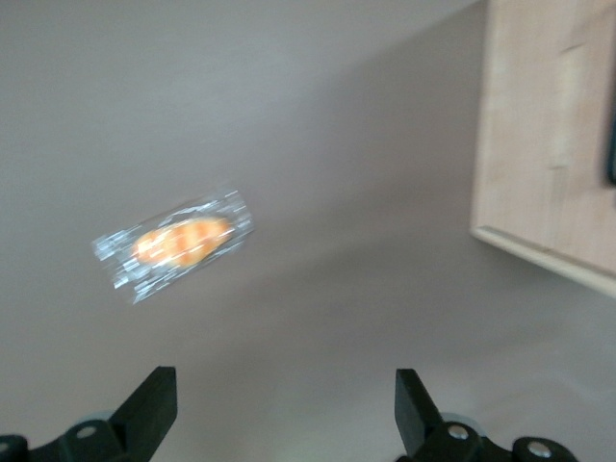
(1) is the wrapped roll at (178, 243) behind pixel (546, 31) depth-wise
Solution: yes
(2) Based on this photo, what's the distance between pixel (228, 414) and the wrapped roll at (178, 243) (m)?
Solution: approximately 0.28 metres
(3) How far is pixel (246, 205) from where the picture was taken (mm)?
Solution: approximately 519 millimetres
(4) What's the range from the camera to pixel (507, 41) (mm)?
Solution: approximately 467 millimetres
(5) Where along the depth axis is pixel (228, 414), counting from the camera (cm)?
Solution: approximately 58 centimetres
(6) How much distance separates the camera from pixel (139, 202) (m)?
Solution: approximately 0.50 metres
